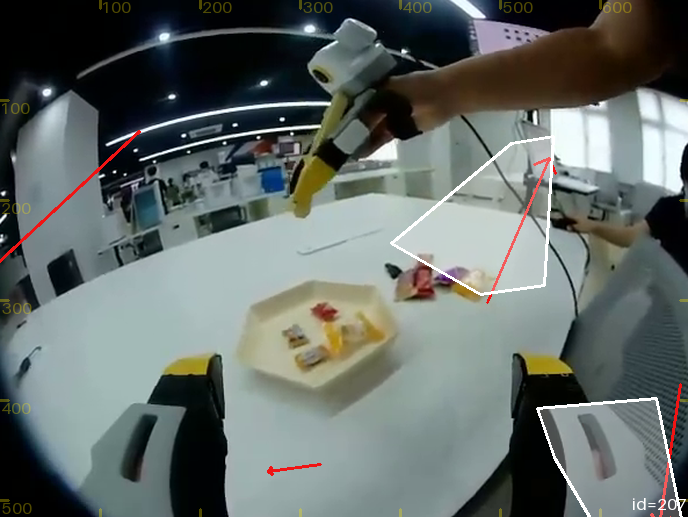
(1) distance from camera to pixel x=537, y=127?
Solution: 800 mm
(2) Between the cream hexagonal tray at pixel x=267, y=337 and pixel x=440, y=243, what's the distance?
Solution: 468 mm
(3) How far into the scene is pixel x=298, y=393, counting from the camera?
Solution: 238 mm
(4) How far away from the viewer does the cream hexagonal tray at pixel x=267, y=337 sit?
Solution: 325 mm
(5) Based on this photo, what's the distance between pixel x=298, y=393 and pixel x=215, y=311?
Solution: 262 mm
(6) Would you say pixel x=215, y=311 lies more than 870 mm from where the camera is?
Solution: no
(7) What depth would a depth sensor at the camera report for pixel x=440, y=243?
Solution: 591 mm
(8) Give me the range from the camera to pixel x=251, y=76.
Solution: 3260 mm
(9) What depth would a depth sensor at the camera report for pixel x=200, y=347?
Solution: 314 mm
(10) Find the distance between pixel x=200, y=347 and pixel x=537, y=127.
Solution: 1503 mm
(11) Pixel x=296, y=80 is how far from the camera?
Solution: 3844 mm
